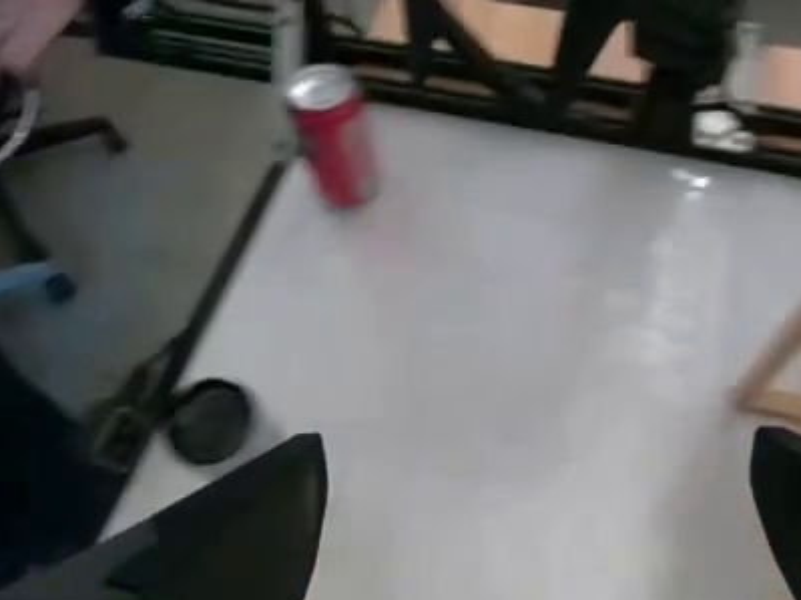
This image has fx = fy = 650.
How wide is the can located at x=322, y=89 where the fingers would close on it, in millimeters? 58 mm wide.
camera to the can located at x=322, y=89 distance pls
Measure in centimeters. It's 53.7 cm away.
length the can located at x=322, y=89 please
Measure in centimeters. 12.8 cm or so.
